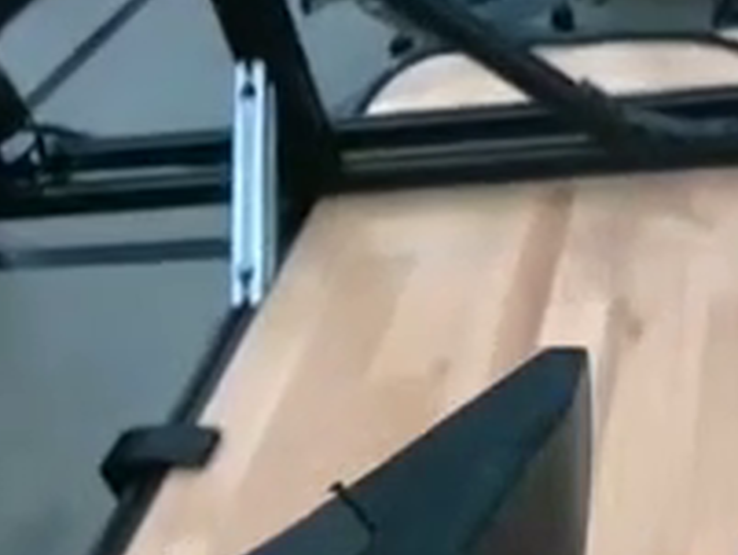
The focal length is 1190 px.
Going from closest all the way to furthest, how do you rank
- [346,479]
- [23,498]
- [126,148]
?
[346,479] < [126,148] < [23,498]

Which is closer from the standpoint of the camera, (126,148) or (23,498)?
(126,148)

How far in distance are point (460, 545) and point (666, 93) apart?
2.472ft

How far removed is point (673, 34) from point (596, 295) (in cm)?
30.2

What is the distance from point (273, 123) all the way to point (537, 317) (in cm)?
22.9

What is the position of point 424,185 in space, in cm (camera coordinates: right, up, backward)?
(4.0, 6.2, -82.0)

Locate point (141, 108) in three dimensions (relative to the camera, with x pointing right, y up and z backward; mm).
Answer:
(-504, 399, -2987)

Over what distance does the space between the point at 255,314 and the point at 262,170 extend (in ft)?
0.300

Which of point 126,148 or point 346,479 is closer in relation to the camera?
point 346,479

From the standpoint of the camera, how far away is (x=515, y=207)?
0.770m

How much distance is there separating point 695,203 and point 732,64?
0.157m

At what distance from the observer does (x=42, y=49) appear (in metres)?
3.452

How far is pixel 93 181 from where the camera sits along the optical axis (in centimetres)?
91.8

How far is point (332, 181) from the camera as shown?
0.843m

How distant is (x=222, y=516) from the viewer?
2.088 feet

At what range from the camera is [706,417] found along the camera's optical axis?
579 millimetres

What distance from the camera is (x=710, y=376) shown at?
0.598 m

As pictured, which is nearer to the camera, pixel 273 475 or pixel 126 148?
pixel 273 475

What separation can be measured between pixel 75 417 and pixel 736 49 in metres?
1.529

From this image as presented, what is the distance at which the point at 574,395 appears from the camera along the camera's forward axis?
0.309ft

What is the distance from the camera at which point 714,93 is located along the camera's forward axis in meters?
0.768

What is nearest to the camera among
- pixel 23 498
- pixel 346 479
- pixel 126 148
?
pixel 346 479

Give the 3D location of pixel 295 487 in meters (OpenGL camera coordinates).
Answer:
(-0.032, -0.104, -0.636)
